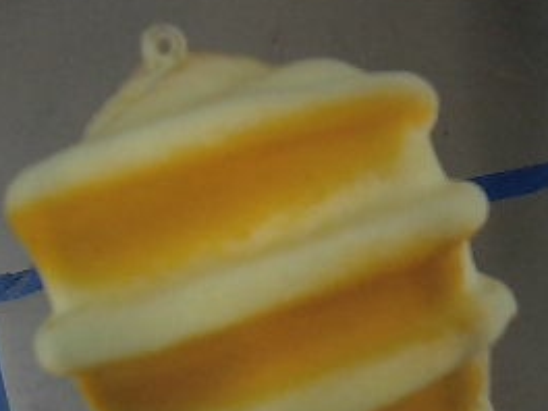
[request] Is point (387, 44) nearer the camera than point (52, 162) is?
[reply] no
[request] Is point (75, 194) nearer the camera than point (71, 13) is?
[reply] yes
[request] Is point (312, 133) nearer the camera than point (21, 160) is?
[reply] yes
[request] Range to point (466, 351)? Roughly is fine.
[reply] around 118 mm
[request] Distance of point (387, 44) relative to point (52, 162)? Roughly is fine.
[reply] around 231 mm
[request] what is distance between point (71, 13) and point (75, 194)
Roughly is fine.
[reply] around 221 mm
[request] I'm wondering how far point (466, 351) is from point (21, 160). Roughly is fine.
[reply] around 242 mm
